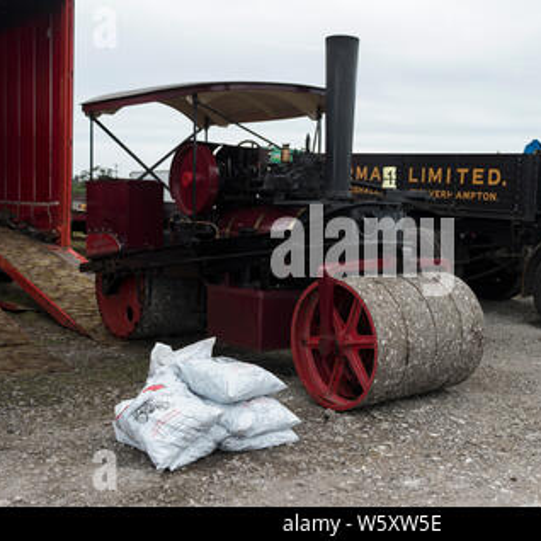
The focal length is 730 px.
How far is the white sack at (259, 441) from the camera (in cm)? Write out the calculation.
Opposite edges: (218, 447), (298, 436)
Actual size ≈ 40.2 cm
Size in pixels = √((298 − 218)² + (447 − 436)²) = 81 px
Depth = focal length × actual size / size in pixels = 730 × 40.2 / 81 = 362.3 cm
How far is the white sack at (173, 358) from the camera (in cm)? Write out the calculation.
Opposite edges: (149, 360), (212, 354)
Actual size ≈ 35.5 cm
Size in pixels = √((212 − 149)² + (360 − 354)²) = 63 px
Depth = focal length × actual size / size in pixels = 730 × 35.5 / 63 = 411.3 cm
